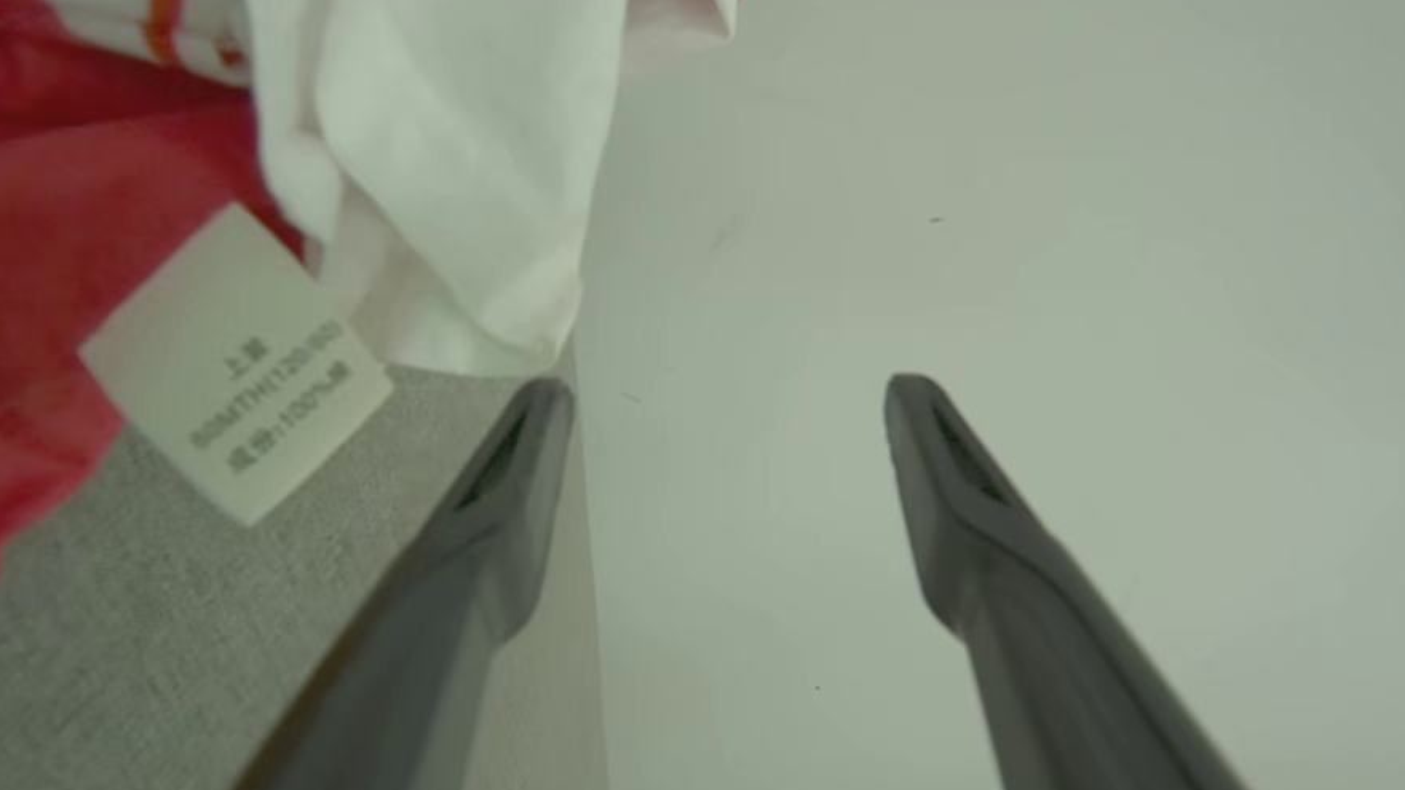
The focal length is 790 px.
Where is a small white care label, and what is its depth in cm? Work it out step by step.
Position in the image: (230, 364)
Edges: (152, 276), (325, 457)
Span in the image = sqrt((325 - 152)**2 + (457 - 276)**2) = 250 px
Actual span ~ 2.8 cm
Distance from the camera = focal length * actual span / span in the image = 790 * 2.8 / 250 = 8.8 cm
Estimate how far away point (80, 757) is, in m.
0.120
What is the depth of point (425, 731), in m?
0.062
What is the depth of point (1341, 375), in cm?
57.5
